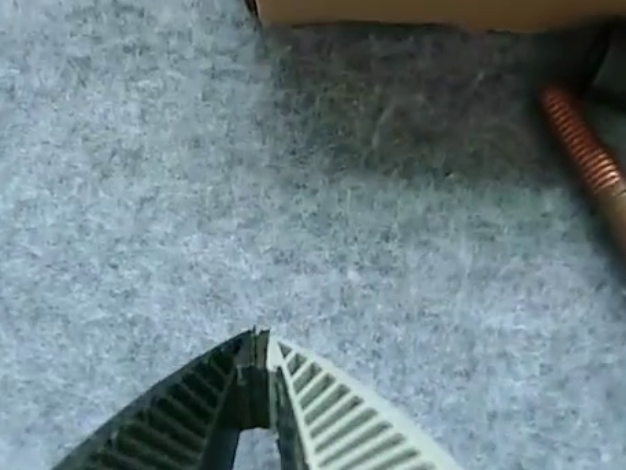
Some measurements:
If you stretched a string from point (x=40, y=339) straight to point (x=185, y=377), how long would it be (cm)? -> 4.6cm.
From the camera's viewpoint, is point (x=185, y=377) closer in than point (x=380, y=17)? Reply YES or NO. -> YES.
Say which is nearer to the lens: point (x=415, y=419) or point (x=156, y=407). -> Point (x=156, y=407).
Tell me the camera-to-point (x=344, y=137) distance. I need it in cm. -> 14.3cm.
